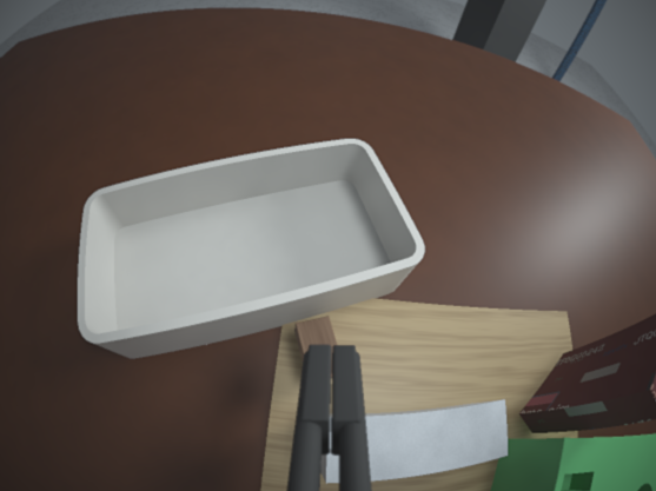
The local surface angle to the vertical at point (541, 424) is 0 deg.
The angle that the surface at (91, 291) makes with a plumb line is 0 deg.
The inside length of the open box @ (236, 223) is 22.1 cm.
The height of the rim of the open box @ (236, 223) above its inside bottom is 4.7 cm.
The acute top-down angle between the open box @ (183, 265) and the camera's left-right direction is 19 deg.
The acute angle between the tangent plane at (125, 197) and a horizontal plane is 90 deg.
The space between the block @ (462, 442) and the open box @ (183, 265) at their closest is 6.8 cm.
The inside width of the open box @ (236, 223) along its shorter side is 10.7 cm.
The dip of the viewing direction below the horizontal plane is 60 deg.
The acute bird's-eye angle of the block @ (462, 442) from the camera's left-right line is 1 deg.
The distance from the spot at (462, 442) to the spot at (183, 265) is 22.9 cm.
